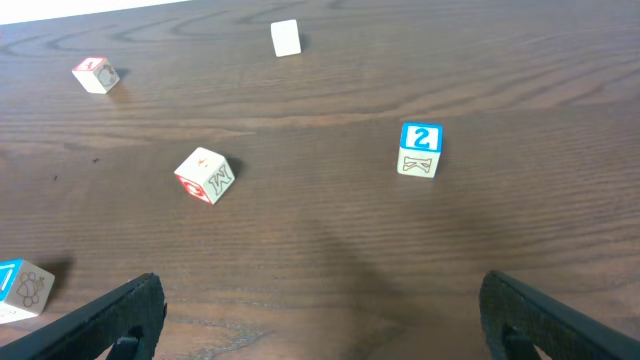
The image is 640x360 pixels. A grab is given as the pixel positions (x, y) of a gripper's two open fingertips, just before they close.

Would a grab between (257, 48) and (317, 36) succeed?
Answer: Yes

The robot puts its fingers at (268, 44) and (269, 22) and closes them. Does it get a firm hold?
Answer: No

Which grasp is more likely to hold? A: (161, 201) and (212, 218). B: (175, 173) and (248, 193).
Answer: B

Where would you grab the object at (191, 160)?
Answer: [[187, 209], [232, 159]]

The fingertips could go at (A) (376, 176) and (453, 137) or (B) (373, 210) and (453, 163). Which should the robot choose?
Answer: A

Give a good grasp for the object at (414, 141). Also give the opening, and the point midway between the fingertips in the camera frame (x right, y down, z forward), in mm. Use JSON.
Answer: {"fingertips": [[386, 153], [451, 161]], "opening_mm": 51, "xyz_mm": [82, -17, 263]}

